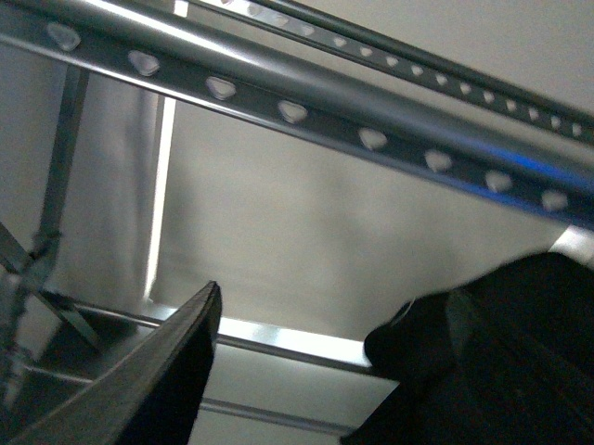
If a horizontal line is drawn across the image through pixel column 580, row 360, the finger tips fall above it.
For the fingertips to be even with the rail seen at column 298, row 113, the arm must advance 0.202 meters.
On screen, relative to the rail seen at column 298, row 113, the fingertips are lower.
